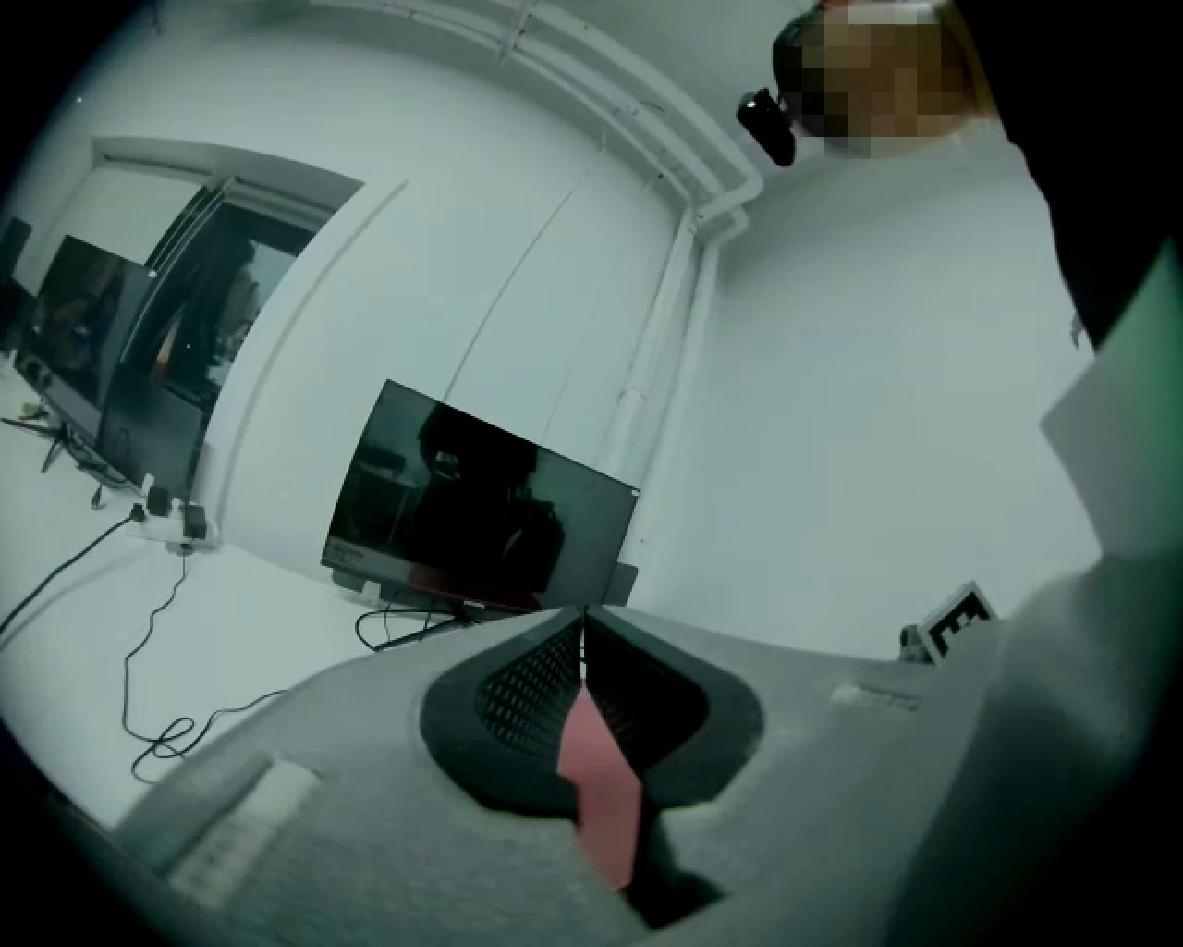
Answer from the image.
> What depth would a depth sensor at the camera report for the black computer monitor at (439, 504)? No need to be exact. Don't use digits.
fifty centimetres
